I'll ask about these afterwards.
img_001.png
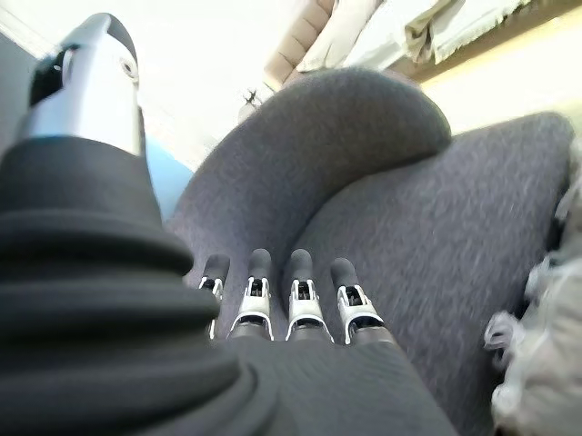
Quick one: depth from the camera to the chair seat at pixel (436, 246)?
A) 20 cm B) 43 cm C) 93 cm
B
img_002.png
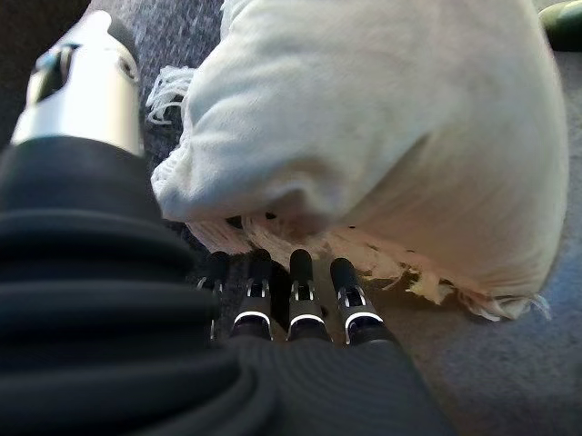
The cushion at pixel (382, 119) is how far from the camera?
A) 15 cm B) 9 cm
A
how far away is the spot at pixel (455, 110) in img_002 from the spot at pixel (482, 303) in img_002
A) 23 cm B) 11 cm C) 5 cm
A
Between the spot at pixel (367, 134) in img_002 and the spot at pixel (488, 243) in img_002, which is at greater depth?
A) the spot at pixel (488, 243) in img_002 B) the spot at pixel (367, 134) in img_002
A
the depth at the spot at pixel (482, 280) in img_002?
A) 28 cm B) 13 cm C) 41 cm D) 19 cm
A
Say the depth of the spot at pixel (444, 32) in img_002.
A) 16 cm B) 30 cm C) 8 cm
A
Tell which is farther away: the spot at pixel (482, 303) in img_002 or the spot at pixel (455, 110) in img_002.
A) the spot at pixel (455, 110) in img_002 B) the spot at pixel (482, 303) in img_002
B
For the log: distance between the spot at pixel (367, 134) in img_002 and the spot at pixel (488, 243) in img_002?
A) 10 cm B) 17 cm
B
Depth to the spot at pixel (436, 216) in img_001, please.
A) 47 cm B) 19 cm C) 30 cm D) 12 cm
A
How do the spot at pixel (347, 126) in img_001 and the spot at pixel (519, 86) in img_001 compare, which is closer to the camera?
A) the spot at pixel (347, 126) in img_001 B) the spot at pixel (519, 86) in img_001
A
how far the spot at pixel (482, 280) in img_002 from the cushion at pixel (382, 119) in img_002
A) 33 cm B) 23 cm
B
